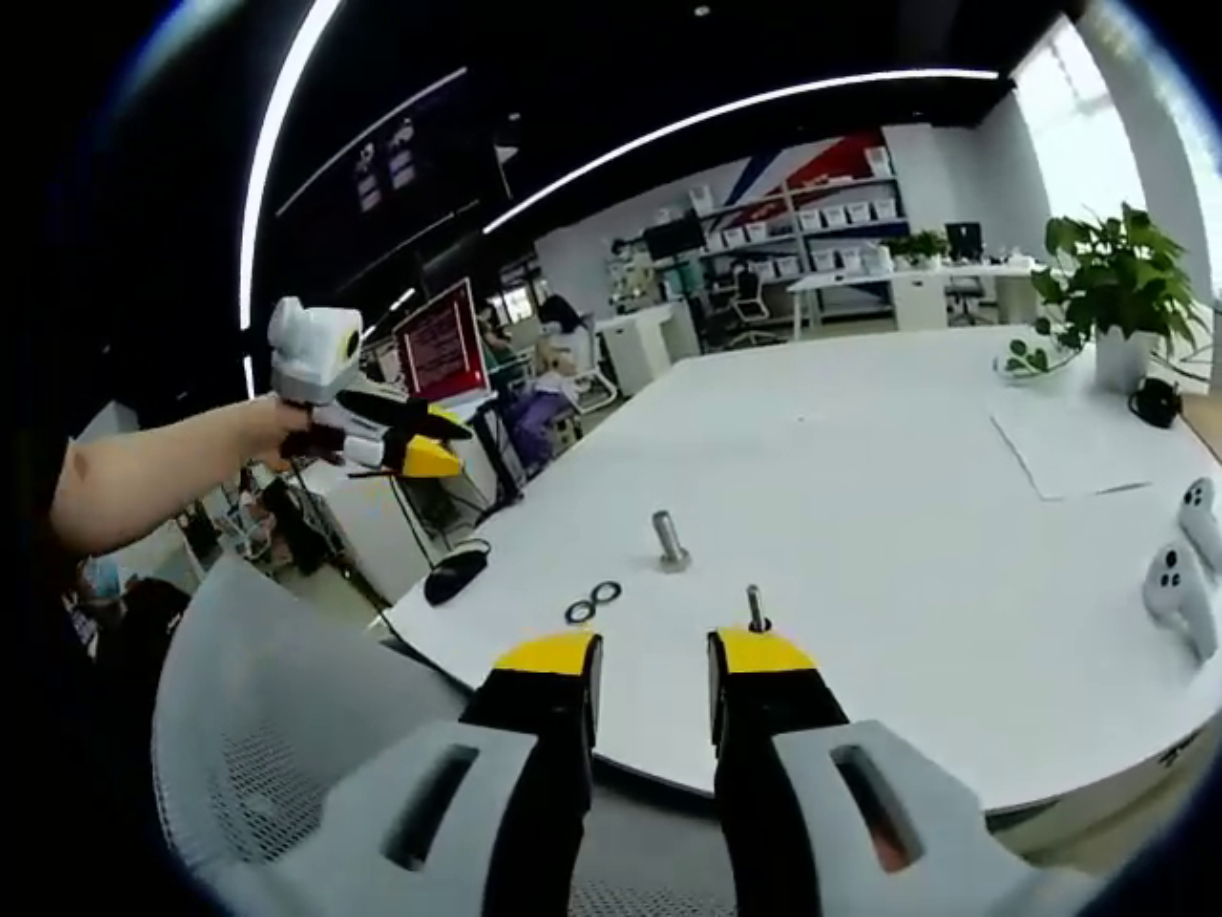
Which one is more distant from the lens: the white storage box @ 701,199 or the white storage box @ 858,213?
the white storage box @ 701,199
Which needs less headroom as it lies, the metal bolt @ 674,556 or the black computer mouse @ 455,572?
the black computer mouse
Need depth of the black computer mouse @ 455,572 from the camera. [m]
roughly 0.507 m
